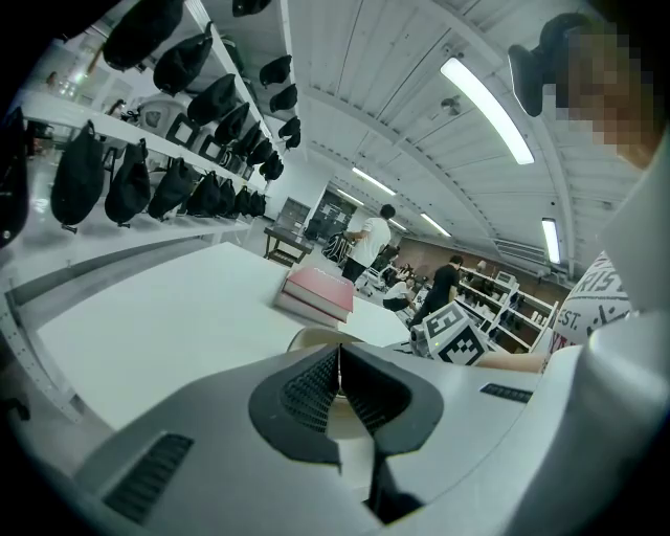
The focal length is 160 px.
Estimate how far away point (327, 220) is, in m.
4.551
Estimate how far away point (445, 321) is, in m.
0.182
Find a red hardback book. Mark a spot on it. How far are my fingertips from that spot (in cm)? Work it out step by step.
Where the fingertips would meet: pixel (346, 338), depth ≈ 11.0 cm
Red hardback book: pixel (329, 293), depth ≈ 38.7 cm
Forward = object depth − fingertip depth = 38.7 − 11.0 = 27.7 cm
Right of the fingertips ≈ -2.5 cm
Down from the fingertips ≈ 1.5 cm
Total distance = √(forward² + right² + down²) = √(27.7² + (-2.5)² + 1.5²) = 27.9 cm
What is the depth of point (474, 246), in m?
3.638
